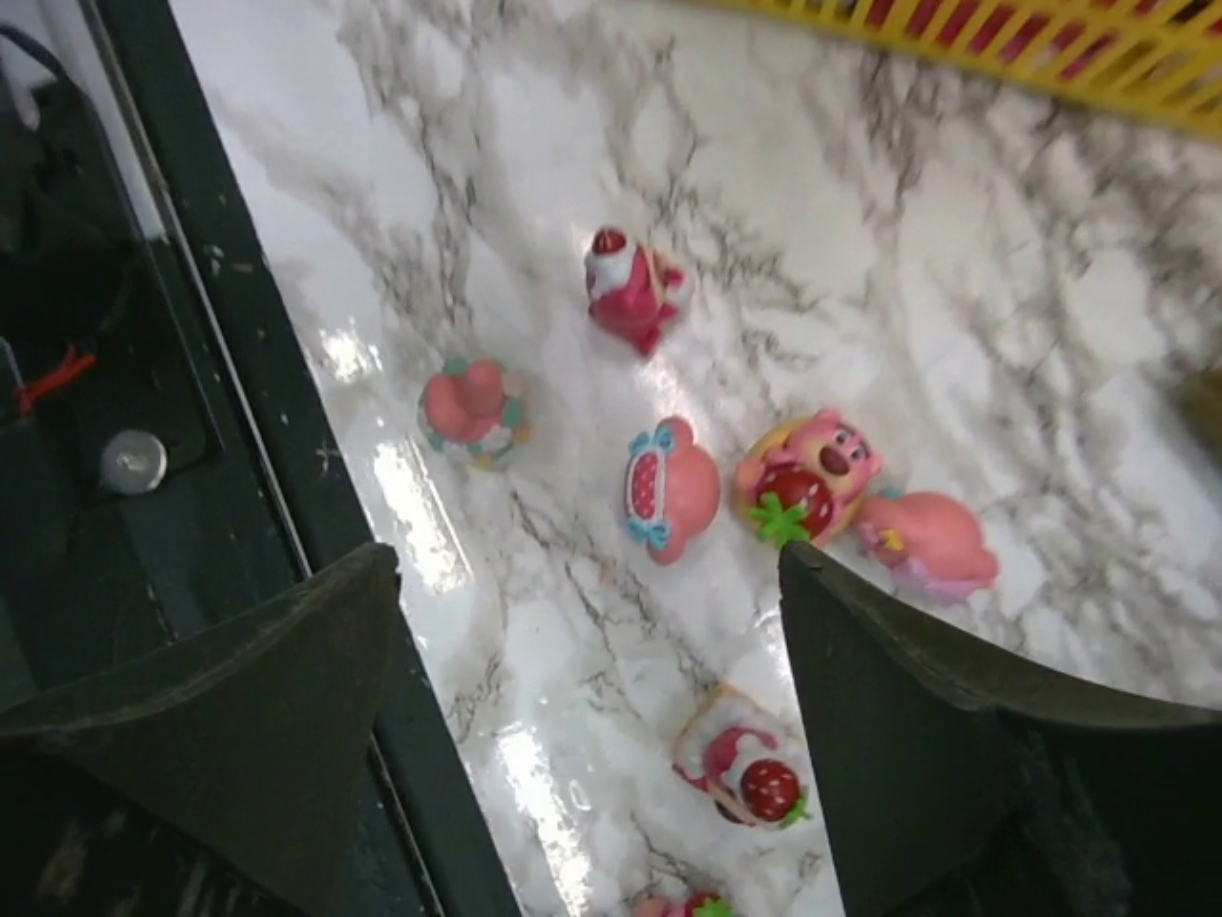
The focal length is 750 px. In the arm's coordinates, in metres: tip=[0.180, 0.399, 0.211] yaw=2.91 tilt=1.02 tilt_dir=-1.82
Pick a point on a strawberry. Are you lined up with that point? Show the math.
Strawberry: at (770, 788)
Going straight down, the gripper lands at: (595, 569)
Offset right in the picture ≈ 0.062 m
Offset up in the picture ≈ -0.078 m
Picture right, in the arm's axes = (cos(yaw), sin(yaw)) = (cos(2.91), sin(2.91)) = (-0.973, 0.230)
Picture up, in the arm's axes = (-sin(yaw), cos(yaw)) = (-0.230, -0.973)
Move = offset right * picture right + offset up * picture up = 0.062 * (-0.973, 0.230) + (-0.078) * (-0.230, -0.973) = (-0.042, 0.090) m
New position = tip + move = (0.180, 0.399) + (-0.042, 0.090) = (0.138, 0.489) m
Length of the move = sqrt((-0.042)^2 + 0.090^2) = 0.099 m
Lined up (within 0.02 m)? 0.099 >= 0.02, so no
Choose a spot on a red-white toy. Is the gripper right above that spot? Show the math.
Red-white toy: at (638, 287)
Going straight down, the gripper lands at: (595, 569)
Offset right in the picture ≈ 0.019 m
Offset up in the picture ≈ 0.109 m
Picture right, in the arm's axes = (cos(yaw), sin(yaw)) = (cos(2.91), sin(2.91)) = (-0.973, 0.230)
Picture up, in the arm's axes = (-sin(yaw), cos(yaw)) = (-0.230, -0.973)
Move = offset right * picture right + offset up * picture up = 0.019 * (-0.973, 0.230) + 0.109 * (-0.230, -0.973) = (-0.044, -0.102) m
New position = tip + move = (0.180, 0.399) + (-0.044, -0.102) = (0.136, 0.297) m
Length of the move = sqrt((-0.044)^2 + (-0.102)^2) = 0.111 m
Lined up (within 0.02 m)? 0.111 >= 0.02, so no
